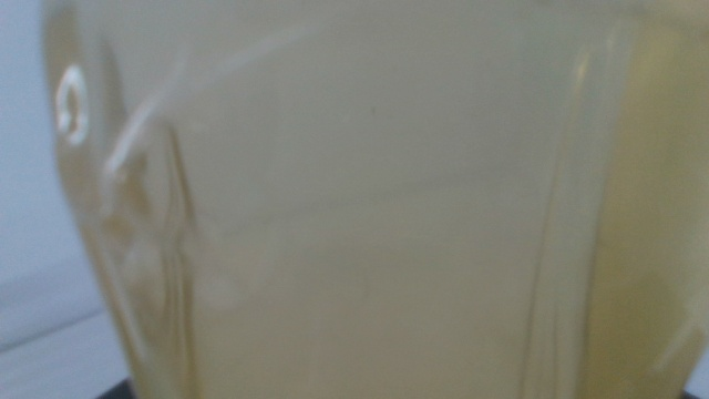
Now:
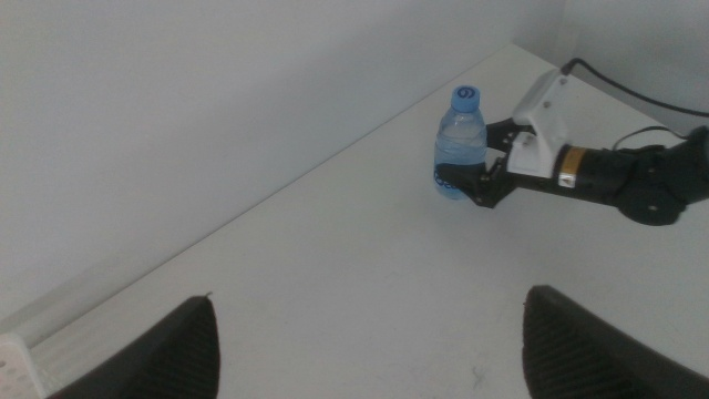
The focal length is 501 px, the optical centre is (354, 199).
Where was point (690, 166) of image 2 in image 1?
moved
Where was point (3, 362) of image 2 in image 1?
out of view
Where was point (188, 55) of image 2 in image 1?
out of view
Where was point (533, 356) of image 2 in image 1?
on the gripper
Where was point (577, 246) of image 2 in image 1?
out of view
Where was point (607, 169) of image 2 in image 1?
moved
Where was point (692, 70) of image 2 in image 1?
out of view
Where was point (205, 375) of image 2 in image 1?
on the gripper
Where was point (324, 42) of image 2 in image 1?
out of view
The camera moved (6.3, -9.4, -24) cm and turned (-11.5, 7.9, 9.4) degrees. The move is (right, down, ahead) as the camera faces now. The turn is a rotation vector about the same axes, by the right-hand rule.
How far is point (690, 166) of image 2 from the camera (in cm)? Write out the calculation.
Same point in image 1: it moved, so can't triangulate
Depth ≈ 43.3 cm
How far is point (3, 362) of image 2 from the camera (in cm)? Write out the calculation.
Same point in image 1: out of view, so can't triangulate
Depth ≈ 46.3 cm
